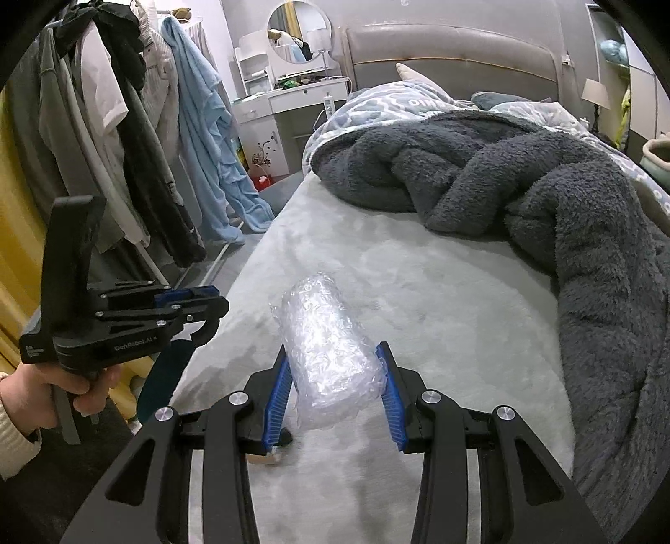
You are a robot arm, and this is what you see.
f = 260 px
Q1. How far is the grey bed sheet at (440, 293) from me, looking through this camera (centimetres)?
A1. Somewhere near 25 centimeters.

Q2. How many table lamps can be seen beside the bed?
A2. Just one

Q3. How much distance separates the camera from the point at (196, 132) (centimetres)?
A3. Close to 84 centimeters.

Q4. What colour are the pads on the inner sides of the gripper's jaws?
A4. The pads on the jaws are blue.

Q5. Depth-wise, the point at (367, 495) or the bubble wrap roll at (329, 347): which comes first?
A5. The bubble wrap roll at (329, 347), I think.

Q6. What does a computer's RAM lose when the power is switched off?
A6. The data stored in it

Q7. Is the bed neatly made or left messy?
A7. The bed is unmade, with its covers pushed into a messy heap.

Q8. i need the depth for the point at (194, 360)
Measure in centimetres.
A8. 25 centimeters from the camera.

